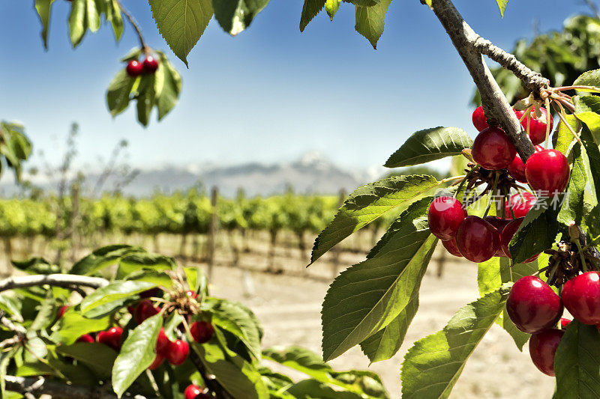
[INFO] length of the green leaf near <379, 283>: 86 millimeters
[INFO] closest to lens, the green leaf near <379, 283> or the red cherry near <533, 305>: the red cherry
[INFO] true width of the red cherry near <533, 305>: 22 millimeters
